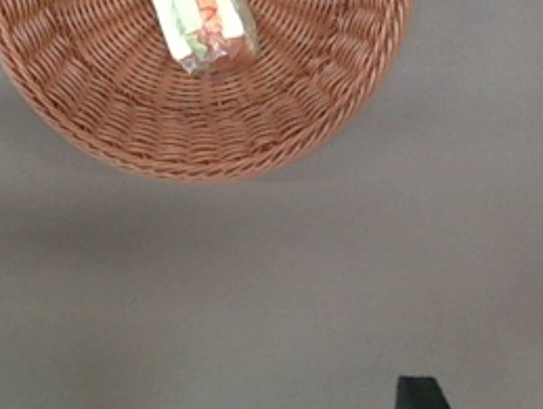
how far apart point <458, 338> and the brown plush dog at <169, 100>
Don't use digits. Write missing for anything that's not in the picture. missing
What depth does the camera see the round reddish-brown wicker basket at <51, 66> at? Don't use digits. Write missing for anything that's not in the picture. fifty-seven centimetres
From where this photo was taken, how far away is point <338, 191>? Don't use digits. sixty-five centimetres
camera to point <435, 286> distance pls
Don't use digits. sixty-eight centimetres
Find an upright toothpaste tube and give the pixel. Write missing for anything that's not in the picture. missing
